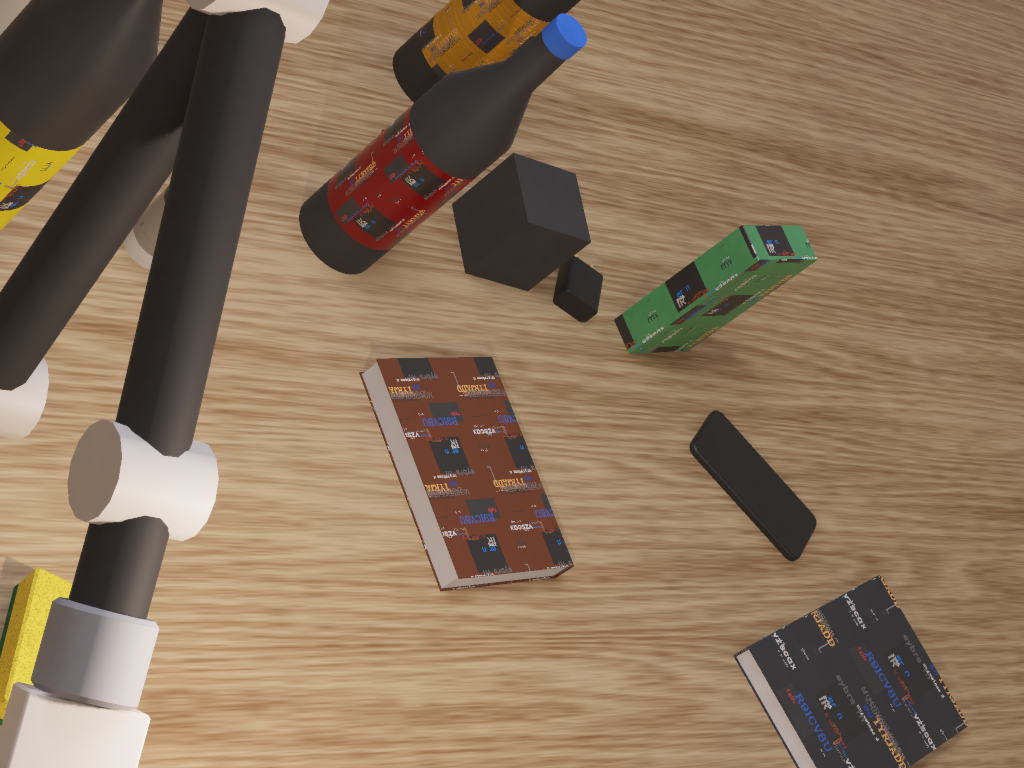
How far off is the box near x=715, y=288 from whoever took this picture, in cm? Around 203 centimeters
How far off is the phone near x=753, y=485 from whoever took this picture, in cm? Around 211 centimeters
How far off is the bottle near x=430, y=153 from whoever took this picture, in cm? Around 179 centimeters
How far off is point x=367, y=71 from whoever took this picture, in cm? Around 205 centimeters
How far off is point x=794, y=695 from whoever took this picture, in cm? Around 199 centimeters
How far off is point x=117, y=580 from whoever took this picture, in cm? Around 120 centimeters
